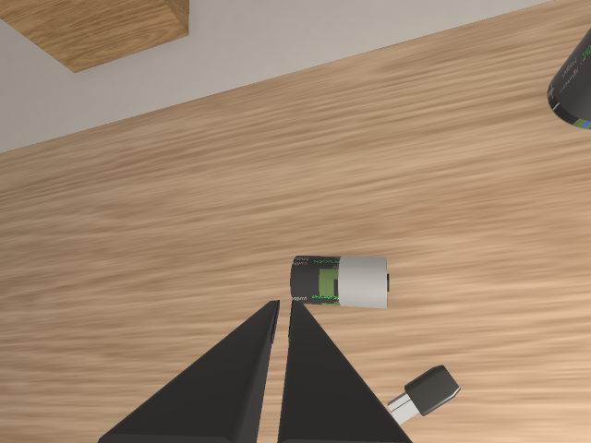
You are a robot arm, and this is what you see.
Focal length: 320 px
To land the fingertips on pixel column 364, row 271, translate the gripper 5 cm to the right, 0 cm up and 4 cm forward.
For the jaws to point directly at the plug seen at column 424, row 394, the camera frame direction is down.
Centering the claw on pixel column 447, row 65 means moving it 12 cm to the right and 14 cm up.
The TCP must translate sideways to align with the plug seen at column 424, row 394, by 8 cm to the right.
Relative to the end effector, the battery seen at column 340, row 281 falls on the right.
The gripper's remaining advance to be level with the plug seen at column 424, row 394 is 2 cm.
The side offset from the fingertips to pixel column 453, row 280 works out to 11 cm to the right.
